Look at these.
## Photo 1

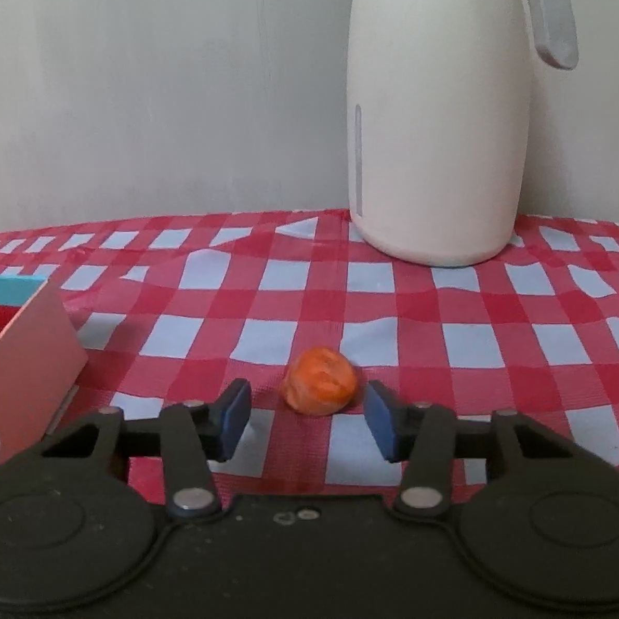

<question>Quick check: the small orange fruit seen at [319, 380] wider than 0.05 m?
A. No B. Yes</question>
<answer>A. No</answer>
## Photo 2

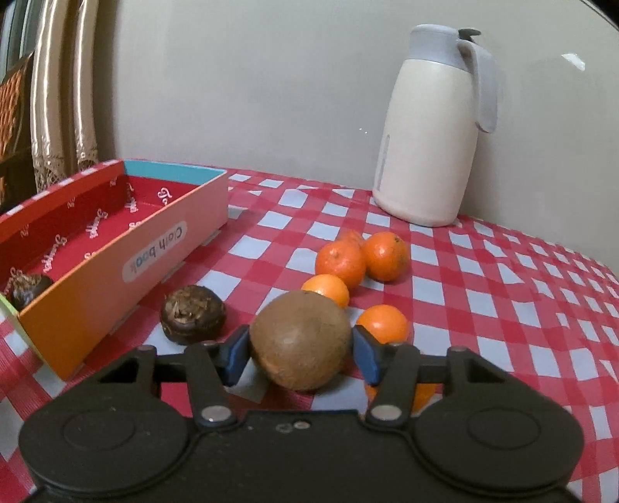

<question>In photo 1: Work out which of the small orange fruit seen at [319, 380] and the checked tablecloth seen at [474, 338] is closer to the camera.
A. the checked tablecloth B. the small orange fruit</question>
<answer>B. the small orange fruit</answer>
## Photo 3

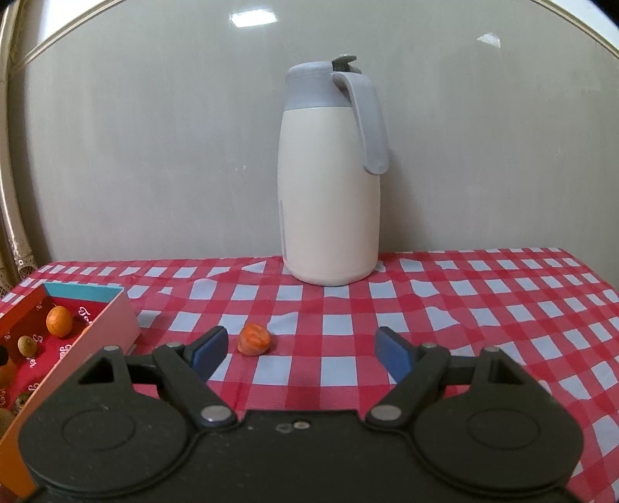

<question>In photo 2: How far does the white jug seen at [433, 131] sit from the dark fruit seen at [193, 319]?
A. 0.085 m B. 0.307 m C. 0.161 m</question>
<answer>B. 0.307 m</answer>
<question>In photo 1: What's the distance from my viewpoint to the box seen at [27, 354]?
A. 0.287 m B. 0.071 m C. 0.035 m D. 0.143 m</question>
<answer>D. 0.143 m</answer>
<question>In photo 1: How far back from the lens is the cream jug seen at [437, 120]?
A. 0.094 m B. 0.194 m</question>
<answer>B. 0.194 m</answer>
